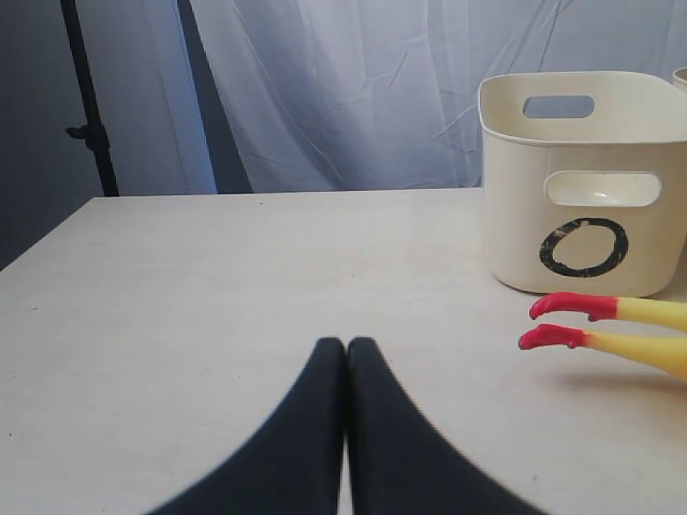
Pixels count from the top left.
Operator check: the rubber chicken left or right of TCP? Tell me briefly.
Right, judging by the image.

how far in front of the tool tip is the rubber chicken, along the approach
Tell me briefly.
Around 19.8 cm to go.

